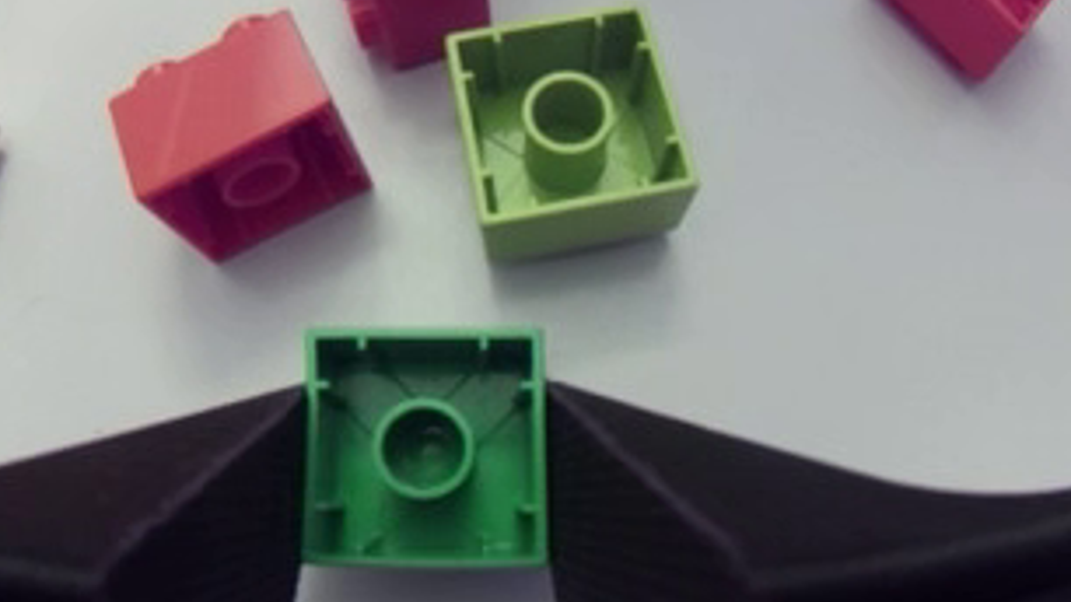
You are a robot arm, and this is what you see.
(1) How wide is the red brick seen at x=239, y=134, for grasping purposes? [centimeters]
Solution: 3.1 cm
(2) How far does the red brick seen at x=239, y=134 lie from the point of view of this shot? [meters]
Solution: 0.108 m
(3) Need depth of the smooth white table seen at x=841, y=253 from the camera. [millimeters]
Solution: 121 mm
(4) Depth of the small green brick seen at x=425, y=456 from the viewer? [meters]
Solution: 0.101 m
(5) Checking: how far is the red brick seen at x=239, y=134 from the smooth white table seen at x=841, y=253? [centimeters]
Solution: 9.9 cm
